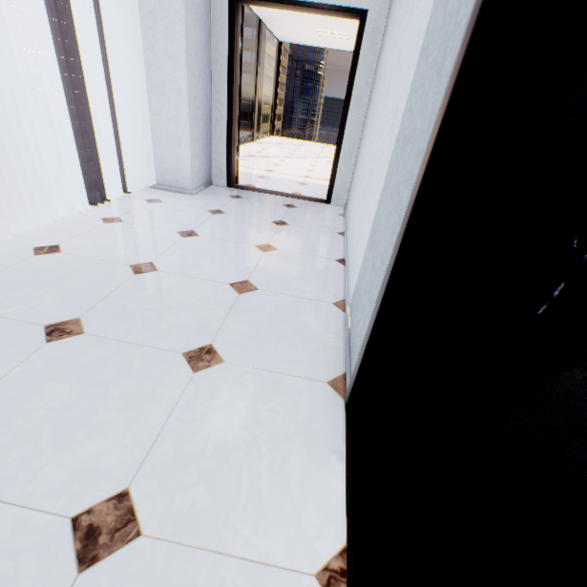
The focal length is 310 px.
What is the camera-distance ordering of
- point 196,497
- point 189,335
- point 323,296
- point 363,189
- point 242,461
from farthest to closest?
point 363,189, point 323,296, point 189,335, point 242,461, point 196,497

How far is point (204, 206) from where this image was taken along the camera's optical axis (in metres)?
3.62

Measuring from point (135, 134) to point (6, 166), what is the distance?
350 feet

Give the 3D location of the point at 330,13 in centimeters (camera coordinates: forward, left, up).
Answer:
(351, -42, 317)

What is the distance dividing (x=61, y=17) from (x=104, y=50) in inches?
4186

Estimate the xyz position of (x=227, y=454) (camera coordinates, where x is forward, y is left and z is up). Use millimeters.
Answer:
(1143, 248, -609)

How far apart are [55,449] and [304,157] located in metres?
8.60

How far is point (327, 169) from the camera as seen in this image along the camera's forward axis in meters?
7.14

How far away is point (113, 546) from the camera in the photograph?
872 millimetres

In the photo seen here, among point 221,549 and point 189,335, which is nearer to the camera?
point 221,549

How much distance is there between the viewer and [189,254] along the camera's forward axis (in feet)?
8.25

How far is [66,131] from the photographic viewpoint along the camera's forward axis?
7866cm

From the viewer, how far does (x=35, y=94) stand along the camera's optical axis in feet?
227

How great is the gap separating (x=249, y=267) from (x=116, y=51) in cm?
297

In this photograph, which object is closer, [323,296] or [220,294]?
[220,294]

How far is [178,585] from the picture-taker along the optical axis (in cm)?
82

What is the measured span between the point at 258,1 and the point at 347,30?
6204mm

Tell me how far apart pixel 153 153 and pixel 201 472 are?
3.85m

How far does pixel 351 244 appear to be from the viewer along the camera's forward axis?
2623 millimetres

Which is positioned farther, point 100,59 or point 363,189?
point 100,59

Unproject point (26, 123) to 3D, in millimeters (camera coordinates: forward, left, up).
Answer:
(71367, 62301, 39520)

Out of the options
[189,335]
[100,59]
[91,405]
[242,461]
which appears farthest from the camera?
[100,59]

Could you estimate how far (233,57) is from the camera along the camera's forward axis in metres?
3.75
